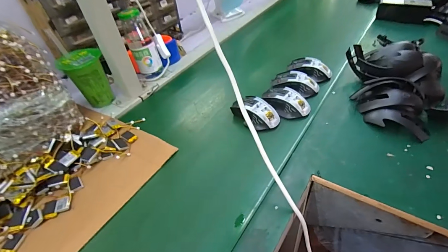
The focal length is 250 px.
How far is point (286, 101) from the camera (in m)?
0.565
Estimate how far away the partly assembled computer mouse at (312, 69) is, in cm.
67.3
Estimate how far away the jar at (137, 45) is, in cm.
65.7
